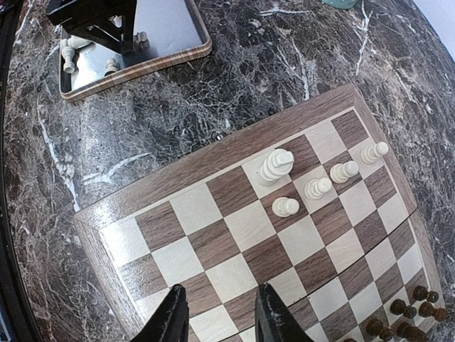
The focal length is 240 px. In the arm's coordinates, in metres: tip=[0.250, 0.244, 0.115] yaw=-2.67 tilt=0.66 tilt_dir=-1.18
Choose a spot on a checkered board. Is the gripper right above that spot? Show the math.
Checkered board: pixel (338, 259)
Where the gripper would land: (215, 264)
Error right in the picture ~ 0.100 m
Error up in the picture ~ -0.003 m
Picture right, in the arm's axes = (cos(yaw), sin(yaw)) = (cos(-2.67), sin(-2.67)) = (-0.891, -0.454)
Picture up, in the arm's axes = (-sin(yaw), cos(yaw)) = (0.454, -0.891)
Move = error right * picture right + error up * picture up = 0.100 * (-0.891, -0.454) + (-0.003) * (0.454, -0.891) = (-0.090, -0.043) m
Target = tip + move = (0.250, 0.244) + (-0.090, -0.043) = (0.160, 0.201) m
Length of the move = sqrt((-0.090)**2 + (-0.043)**2) = 0.100 m
Lined up (within 0.02 m)? 0.100 >= 0.02, so no
